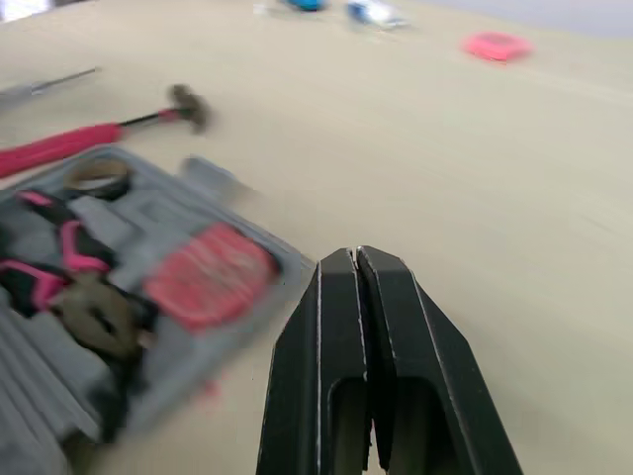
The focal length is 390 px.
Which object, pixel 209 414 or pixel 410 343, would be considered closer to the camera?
pixel 410 343

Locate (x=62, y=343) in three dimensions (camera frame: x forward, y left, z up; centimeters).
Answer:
(17.9, 11.8, -4.9)

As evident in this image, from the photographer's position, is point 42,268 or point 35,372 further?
point 42,268

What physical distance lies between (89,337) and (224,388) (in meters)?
0.07

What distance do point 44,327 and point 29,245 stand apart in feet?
0.28

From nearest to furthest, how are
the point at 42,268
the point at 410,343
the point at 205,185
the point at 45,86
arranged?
1. the point at 410,343
2. the point at 42,268
3. the point at 205,185
4. the point at 45,86

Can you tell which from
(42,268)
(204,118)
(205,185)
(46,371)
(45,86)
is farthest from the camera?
(45,86)

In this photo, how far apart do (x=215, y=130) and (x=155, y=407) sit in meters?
0.26

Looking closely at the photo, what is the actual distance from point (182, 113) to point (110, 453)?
30.0 centimetres

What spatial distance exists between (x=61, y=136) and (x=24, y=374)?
23.2 cm

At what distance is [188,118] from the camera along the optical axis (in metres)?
0.37

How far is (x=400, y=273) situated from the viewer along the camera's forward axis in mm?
75

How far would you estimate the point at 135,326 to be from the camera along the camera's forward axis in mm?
191

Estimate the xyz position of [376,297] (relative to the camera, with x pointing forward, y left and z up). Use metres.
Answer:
(0.071, -0.011, -0.011)

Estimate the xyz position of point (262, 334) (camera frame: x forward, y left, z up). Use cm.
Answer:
(20.5, 2.9, -5.1)

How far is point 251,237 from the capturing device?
0.23m

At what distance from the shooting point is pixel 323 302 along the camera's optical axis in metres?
0.07

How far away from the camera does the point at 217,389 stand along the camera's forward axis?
0.594ft

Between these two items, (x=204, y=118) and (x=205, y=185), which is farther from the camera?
(x=204, y=118)

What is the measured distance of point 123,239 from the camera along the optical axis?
24.2cm

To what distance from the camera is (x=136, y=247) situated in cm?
23.8

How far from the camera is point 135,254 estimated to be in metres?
0.23

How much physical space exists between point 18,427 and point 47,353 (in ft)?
0.10
